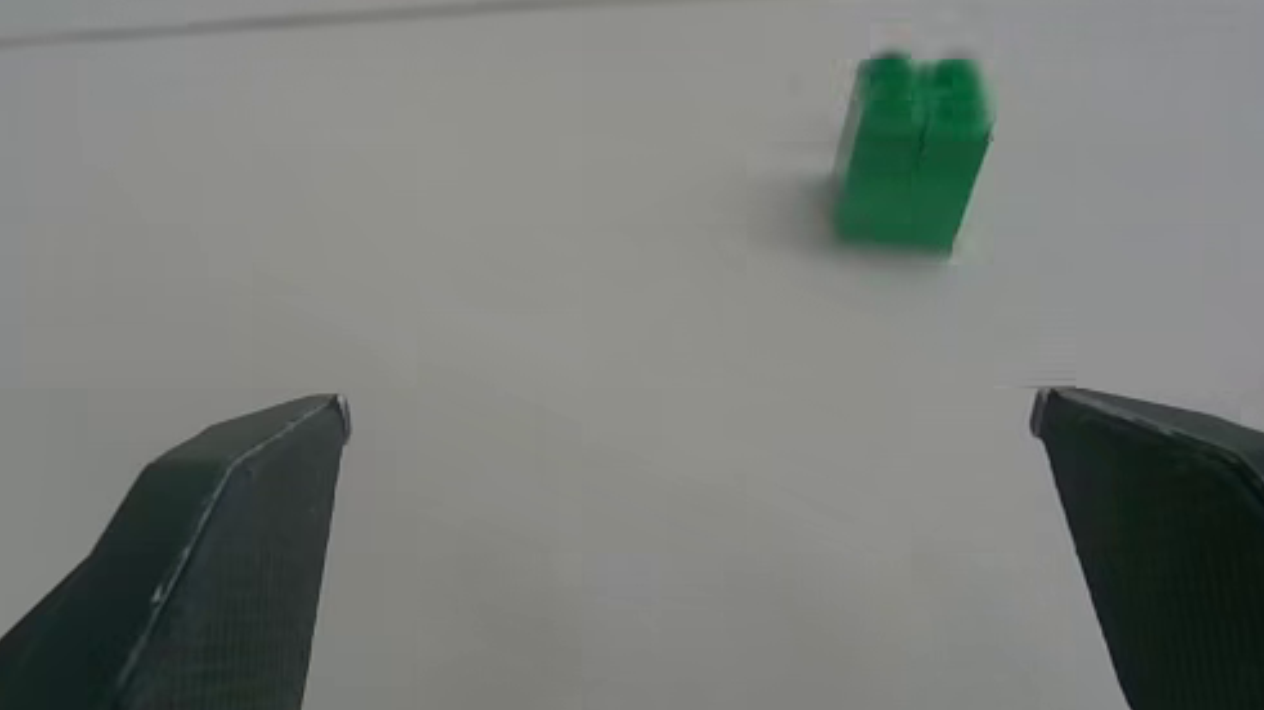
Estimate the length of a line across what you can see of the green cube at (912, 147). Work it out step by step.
Real size: about 4.5 cm
Opposite edges: (900, 251), (923, 59)
Size in the image = sqrt((923 - 900)^2 + (251 - 59)^2) = 193 px
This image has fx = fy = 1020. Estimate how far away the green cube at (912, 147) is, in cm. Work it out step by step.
Distance = focal length * real size / size in the image = 1020 * 4.5 / 193 = 23.8 cm
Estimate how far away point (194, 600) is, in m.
0.07
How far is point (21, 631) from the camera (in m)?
0.06
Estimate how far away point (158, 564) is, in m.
0.06
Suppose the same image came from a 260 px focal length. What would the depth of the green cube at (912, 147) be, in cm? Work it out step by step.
Distance = focal length * real size / size in the image = 260 * 4.5 / 193 = 6.1 cm
